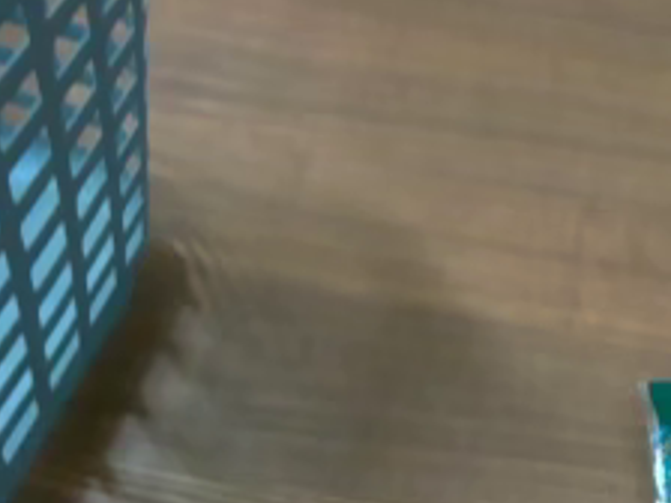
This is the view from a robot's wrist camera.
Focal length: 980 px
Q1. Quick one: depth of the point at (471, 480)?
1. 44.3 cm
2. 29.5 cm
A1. 1

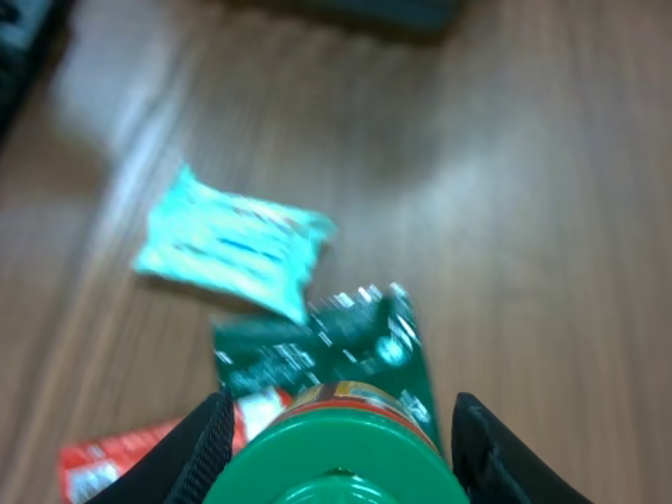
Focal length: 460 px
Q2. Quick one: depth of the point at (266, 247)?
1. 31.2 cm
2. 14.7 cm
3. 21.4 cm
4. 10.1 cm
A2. 1

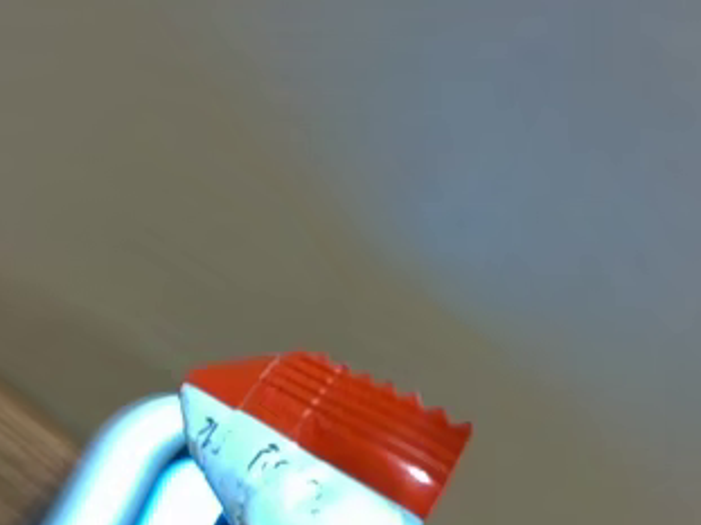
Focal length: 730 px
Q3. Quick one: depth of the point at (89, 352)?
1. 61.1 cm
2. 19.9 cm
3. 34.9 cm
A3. 2

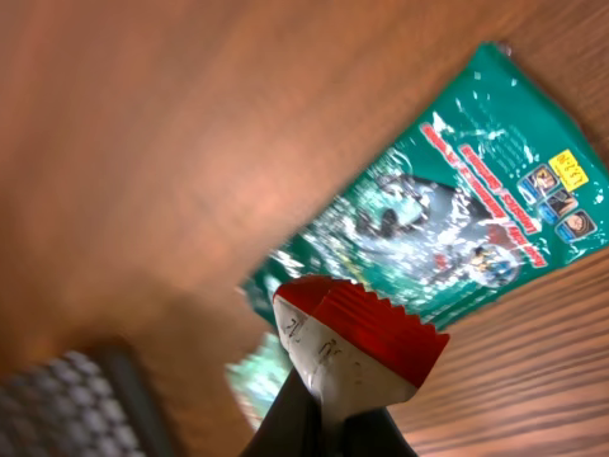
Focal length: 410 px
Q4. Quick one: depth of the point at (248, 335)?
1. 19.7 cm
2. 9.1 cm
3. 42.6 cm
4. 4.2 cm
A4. 3

